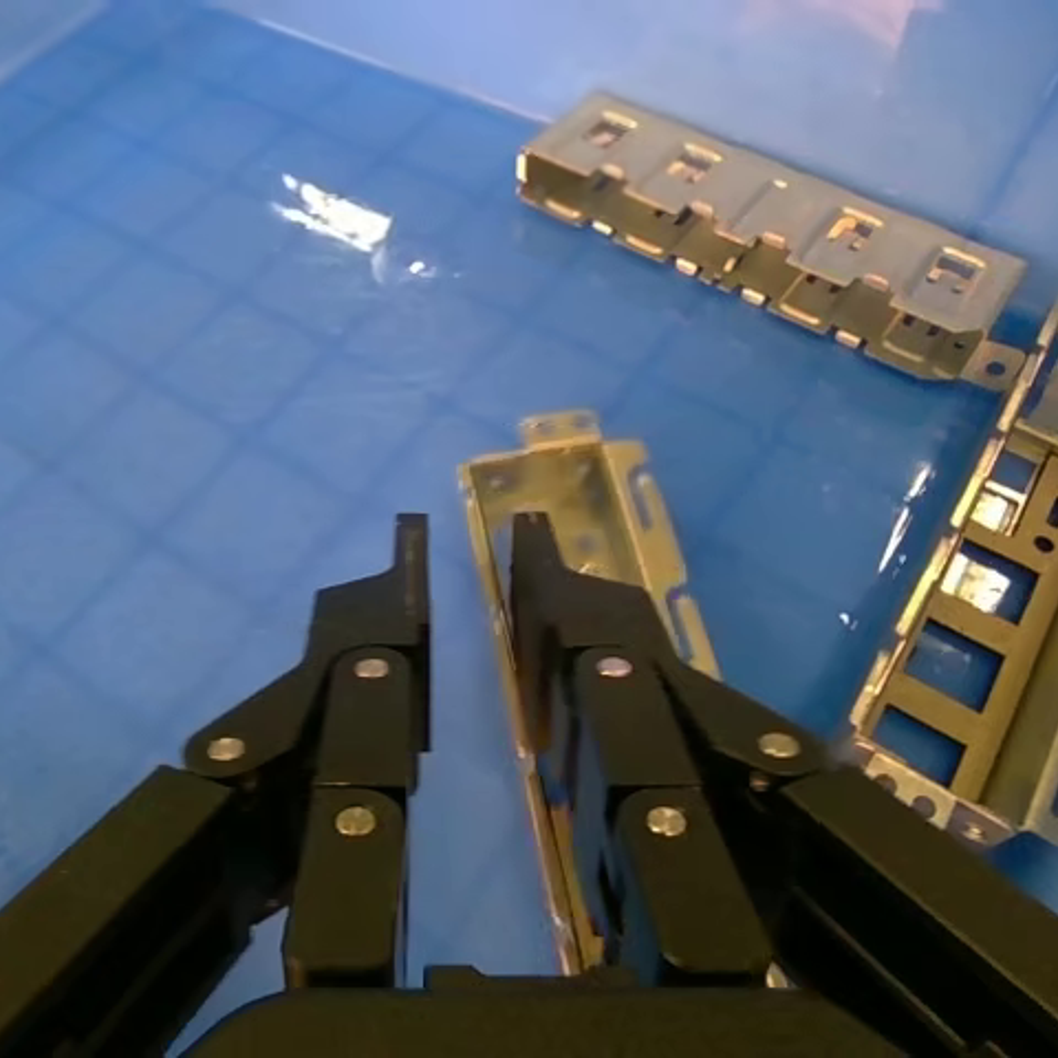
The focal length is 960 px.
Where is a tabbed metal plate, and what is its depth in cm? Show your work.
Pixel: (865, 274)
Opposite edges: (532, 143), (990, 326)
Size in pixels = sqrt((990 - 532)**2 + (326 - 143)**2) = 493 px
Real size ~ 11.5 cm
Depth = focal length * real size / size in pixels = 960 * 11.5 / 493 = 22.4 cm
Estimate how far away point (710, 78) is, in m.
0.234
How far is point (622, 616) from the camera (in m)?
0.136
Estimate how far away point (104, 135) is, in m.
0.275
